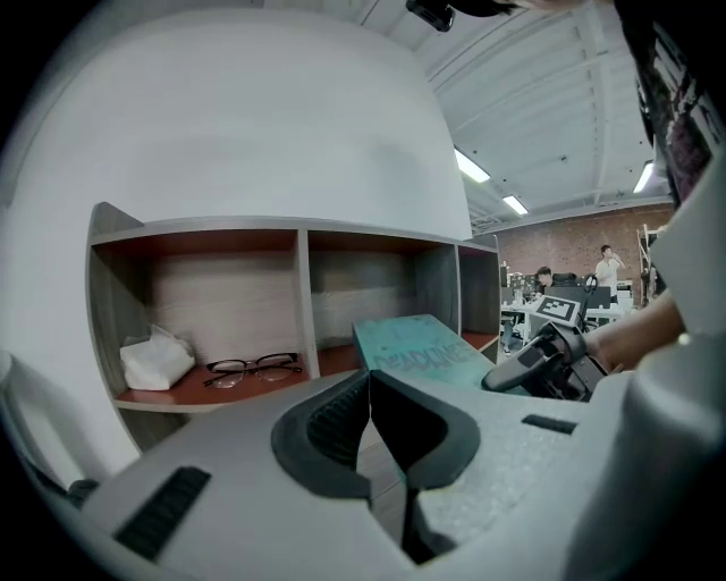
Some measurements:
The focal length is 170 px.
How distant is the spot at pixel (425, 251) from the spot at pixel (313, 279) in cm? Answer in a sentence. Going straight from the spot at pixel (313, 279) to the spot at pixel (425, 251) covers 26.8 centimetres.
How distant is the spot at pixel (474, 259) from the spot at pixel (267, 220) in cm? Answer in a sentence. Going straight from the spot at pixel (267, 220) to the spot at pixel (474, 259) covers 59.1 centimetres.
How distant is the spot at pixel (212, 305) from the spot at pixel (271, 310) in cm? Answer in a sentence. Going straight from the spot at pixel (271, 310) to the spot at pixel (212, 305) covers 10.6 centimetres.
